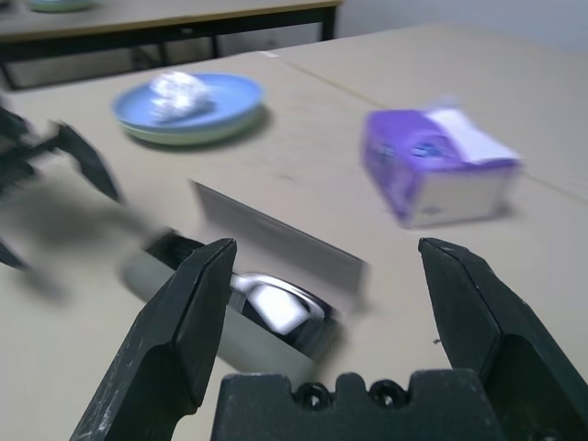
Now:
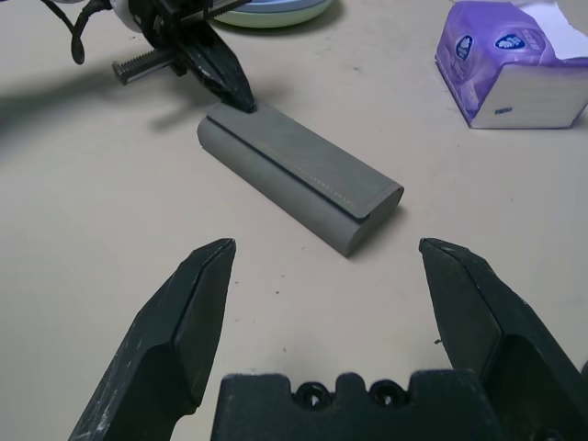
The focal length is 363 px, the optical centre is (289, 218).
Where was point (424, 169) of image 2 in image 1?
[366, 280]
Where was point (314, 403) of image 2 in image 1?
on the gripper
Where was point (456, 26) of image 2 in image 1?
[373, 134]
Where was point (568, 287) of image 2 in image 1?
hidden
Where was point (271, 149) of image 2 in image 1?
hidden
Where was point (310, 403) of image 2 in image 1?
on the gripper
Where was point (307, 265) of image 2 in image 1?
hidden
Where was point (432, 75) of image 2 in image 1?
[360, 177]
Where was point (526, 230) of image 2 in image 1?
hidden
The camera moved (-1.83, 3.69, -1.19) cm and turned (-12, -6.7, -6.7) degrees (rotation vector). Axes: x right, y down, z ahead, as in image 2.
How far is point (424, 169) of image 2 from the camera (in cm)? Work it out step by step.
Same point in image 1: (366, 280)
Lens distortion: small
With the camera's turn undone = (366, 280) rotated by (12, 6.7, 6.7) degrees = (407, 215)
Disparity in y = 215 - 169 = 46 px
Pixels from centre = 215 - 218 = -3 px
Depth = (focal length × move down - pixels from centre × move ahead) / disparity = (363 × 3.69 - (-3) × (-1.19)) / 46 = (1339.47 - 3.57) / 46 = 1335.9 / 46 = 29.0 cm
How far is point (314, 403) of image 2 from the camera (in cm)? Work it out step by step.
Same point in image 1: it moves with the camera, so can't triangulate
Estimated depth ≈ 6.0 cm
